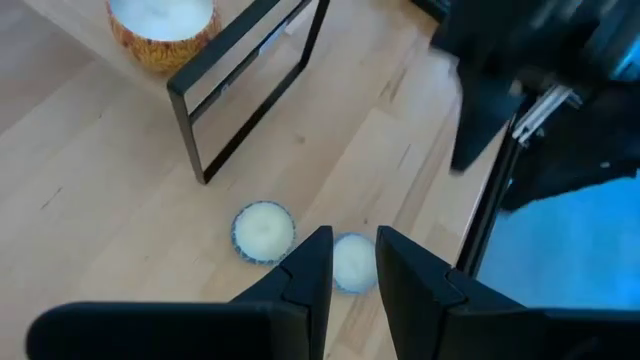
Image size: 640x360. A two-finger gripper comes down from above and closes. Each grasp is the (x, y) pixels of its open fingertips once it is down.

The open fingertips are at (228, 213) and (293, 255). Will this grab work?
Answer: Yes

